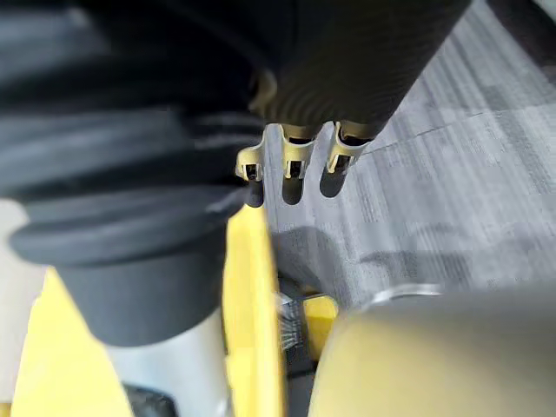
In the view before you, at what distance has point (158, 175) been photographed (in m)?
0.048

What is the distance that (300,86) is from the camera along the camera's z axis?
0.064 m

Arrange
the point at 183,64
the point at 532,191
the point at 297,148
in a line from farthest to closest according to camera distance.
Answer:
the point at 532,191, the point at 297,148, the point at 183,64

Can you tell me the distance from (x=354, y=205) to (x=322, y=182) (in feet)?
1.634

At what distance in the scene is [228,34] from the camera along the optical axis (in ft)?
0.147

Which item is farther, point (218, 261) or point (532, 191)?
point (532, 191)

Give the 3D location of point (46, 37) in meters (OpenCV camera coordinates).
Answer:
(-0.030, -0.024, 0.034)

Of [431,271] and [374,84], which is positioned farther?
[431,271]

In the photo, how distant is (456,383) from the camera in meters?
0.139

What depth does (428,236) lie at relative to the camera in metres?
0.536

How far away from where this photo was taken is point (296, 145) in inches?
4.76

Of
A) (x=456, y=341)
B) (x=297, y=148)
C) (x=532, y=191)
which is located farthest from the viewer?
(x=532, y=191)

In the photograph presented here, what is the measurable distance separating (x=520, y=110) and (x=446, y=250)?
1.126 ft

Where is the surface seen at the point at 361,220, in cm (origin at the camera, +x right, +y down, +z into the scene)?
(21.1, 0.3, 60.7)

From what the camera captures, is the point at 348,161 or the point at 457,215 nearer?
the point at 348,161

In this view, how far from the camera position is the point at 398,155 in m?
0.623

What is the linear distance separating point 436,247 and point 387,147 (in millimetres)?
264

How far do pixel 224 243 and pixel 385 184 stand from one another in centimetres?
62.1

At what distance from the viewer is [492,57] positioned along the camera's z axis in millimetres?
608

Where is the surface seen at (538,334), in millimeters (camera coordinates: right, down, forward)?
(146, 63, 139)

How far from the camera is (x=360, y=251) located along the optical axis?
58.3 centimetres

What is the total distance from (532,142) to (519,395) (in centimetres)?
61.3

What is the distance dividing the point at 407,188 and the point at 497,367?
51.3 cm
